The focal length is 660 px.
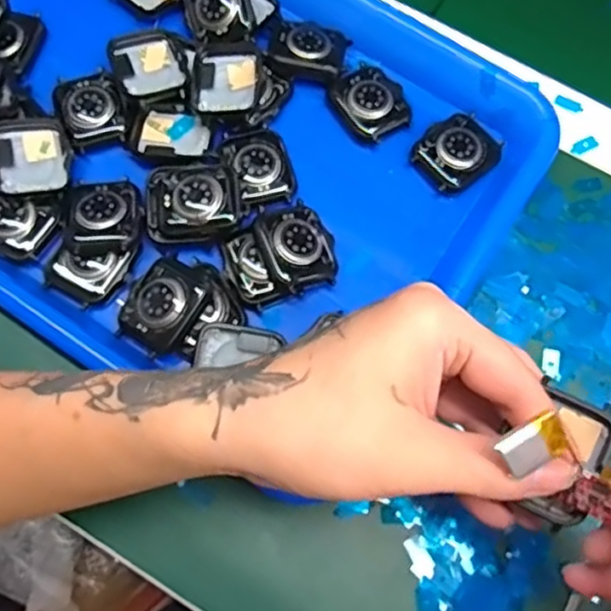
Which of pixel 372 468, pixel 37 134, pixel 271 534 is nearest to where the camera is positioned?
pixel 372 468

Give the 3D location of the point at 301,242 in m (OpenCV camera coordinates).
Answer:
(-0.002, -0.032, 0.327)

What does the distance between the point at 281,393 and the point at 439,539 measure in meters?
0.136

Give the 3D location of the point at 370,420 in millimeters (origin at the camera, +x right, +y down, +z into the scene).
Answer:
(21, 37, 218)

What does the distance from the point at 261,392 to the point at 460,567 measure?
0.149 m

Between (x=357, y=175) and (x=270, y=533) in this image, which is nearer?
(x=270, y=533)

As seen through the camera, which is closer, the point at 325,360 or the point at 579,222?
the point at 325,360

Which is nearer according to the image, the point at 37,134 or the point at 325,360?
the point at 325,360

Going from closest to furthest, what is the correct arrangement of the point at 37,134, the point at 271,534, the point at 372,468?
the point at 372,468 < the point at 271,534 < the point at 37,134

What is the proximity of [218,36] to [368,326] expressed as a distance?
223 mm

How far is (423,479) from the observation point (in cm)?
21.9

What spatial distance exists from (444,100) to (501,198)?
74 millimetres

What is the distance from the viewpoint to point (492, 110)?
360mm

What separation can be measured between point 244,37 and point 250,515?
0.254 m

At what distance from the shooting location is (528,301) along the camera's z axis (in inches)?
13.56

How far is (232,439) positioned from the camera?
224 millimetres

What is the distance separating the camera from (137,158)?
13.79 inches

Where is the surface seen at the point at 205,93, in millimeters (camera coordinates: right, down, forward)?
(-54, -115, 354)

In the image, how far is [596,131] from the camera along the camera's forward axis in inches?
14.73

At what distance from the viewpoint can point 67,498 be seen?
0.875ft

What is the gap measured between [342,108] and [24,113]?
0.170m

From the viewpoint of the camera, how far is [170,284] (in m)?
0.317

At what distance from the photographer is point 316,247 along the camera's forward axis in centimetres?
33.0
